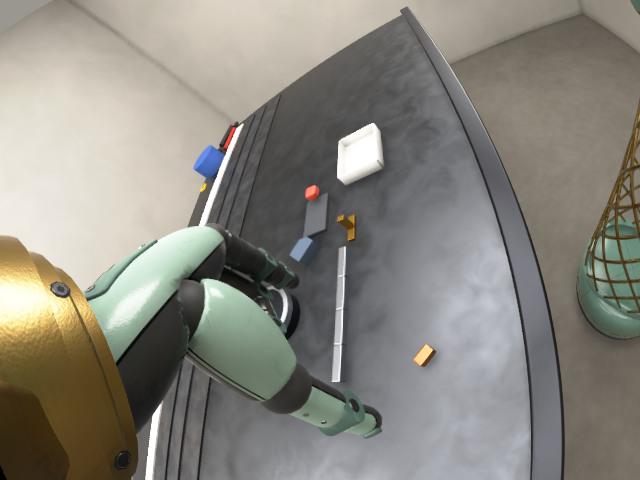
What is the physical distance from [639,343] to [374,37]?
1522 millimetres

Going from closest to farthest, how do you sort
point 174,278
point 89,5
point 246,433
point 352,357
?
1. point 174,278
2. point 352,357
3. point 246,433
4. point 89,5

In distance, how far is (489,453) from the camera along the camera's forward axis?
0.816 feet

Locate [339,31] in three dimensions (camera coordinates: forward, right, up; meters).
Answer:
(1.818, 0.141, 1.513)

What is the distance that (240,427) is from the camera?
0.510 meters

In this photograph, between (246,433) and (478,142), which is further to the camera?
(246,433)

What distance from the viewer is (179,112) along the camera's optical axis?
2.123 meters

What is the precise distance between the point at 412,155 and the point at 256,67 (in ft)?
6.844

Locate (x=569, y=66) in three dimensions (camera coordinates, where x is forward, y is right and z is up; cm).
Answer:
(118.5, 154.9, 107.7)

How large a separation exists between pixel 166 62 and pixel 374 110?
2.266 meters

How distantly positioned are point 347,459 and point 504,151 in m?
1.551

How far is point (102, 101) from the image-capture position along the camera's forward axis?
156.5cm

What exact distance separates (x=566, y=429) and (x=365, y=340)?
94.7 cm

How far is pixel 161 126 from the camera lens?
1954mm

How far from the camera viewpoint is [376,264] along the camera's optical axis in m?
0.498

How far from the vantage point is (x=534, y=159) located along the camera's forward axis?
1.185 metres

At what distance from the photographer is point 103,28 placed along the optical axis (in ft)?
5.226

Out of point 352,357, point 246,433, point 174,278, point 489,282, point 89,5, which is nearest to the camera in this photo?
point 174,278

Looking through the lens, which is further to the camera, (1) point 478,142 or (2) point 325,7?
(2) point 325,7

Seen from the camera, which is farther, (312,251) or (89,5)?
(89,5)

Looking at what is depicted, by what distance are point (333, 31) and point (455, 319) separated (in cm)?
218.0

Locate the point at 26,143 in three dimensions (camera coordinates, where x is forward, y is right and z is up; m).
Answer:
(1.091, -1.714, 0.564)

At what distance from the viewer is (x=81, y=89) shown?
143.0 centimetres
